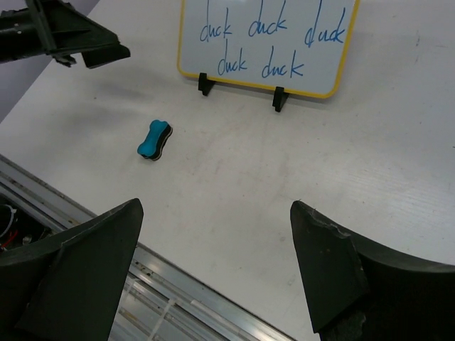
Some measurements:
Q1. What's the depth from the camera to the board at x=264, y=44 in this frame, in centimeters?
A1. approximately 43.5 cm

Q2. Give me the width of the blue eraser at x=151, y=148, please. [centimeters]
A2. approximately 3.3 cm

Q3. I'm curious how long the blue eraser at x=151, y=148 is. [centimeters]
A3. approximately 7.5 cm

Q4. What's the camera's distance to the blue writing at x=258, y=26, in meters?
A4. approximately 0.435 m

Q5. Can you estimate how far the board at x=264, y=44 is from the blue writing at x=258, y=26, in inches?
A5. approximately 1.2 in

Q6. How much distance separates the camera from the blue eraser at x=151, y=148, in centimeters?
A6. approximately 48.0 cm

